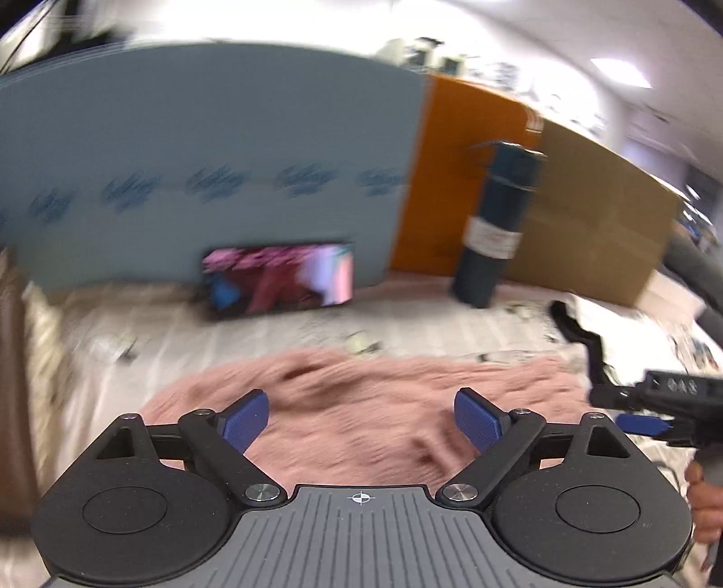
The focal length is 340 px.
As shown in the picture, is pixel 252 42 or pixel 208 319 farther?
pixel 208 319

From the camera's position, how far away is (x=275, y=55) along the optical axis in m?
0.229

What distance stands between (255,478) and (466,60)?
14.702 feet

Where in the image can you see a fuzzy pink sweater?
(362, 407)

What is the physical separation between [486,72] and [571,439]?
4.579m

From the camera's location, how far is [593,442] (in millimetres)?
78

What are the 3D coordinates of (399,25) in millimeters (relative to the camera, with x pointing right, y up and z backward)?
(403, 3214, -2751)

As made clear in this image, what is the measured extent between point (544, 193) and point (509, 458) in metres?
0.503

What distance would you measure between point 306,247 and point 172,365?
0.182m

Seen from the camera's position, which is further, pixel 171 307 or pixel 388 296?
pixel 388 296

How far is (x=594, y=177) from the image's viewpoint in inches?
16.87

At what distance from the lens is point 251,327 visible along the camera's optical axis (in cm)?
32.4

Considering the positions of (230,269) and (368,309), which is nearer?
(230,269)

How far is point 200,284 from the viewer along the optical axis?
0.325m

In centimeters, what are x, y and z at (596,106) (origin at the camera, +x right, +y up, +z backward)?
(368.3, 323.6, -362.8)

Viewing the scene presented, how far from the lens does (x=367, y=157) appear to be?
0.330 m

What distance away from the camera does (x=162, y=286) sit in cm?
30.3

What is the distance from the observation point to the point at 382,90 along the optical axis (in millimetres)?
290
